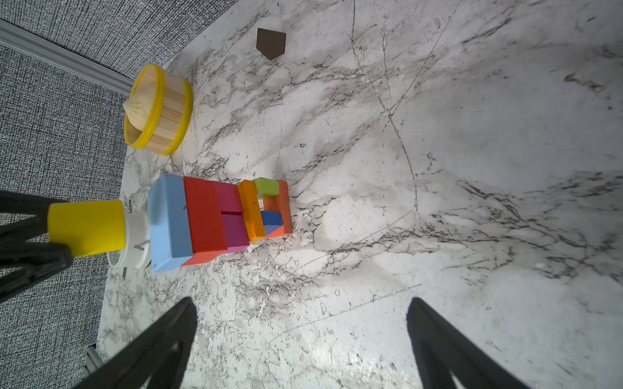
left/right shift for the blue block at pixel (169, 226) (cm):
8.7 left
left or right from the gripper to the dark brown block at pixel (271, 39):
left
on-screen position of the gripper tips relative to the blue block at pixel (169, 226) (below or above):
below
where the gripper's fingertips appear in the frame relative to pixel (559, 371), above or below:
above
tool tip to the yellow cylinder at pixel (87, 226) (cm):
12.5
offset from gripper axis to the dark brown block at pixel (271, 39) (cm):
3.8 left, 12.2 up
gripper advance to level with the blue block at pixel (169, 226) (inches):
2.3
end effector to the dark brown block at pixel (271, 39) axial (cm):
29.0
